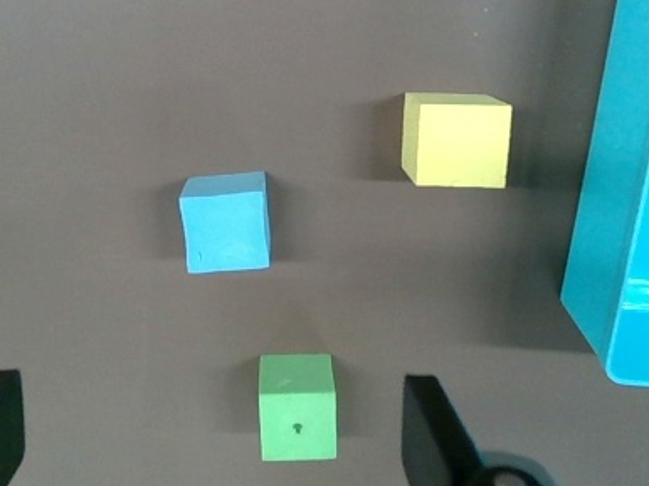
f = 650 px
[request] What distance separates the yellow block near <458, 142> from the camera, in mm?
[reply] Close to 454 mm.
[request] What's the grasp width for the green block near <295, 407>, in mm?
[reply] About 62 mm, judging by the image.
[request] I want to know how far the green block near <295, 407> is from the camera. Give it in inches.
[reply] Approximately 20.1 in.
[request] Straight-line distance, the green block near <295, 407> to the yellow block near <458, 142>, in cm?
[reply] 24.3 cm
